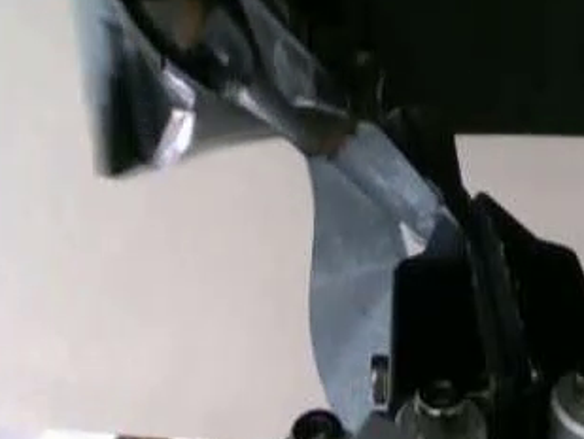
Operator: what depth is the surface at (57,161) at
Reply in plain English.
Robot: The range from the camera to the surface at (57,161) is 39.1 centimetres.
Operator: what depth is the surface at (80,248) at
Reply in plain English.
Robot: The range from the camera to the surface at (80,248) is 44.6 centimetres.
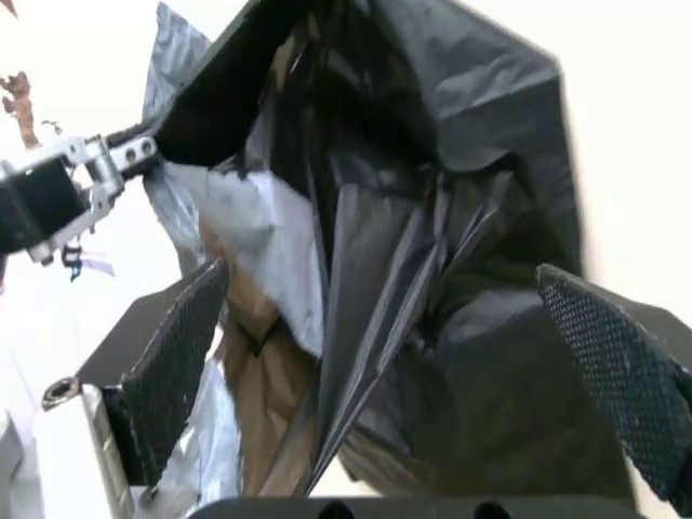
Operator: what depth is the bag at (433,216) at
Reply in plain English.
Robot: The range from the camera to the bag at (433,216) is 27.9 centimetres.
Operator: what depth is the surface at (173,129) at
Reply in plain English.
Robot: The range from the camera to the surface at (173,129) is 25.3 centimetres.
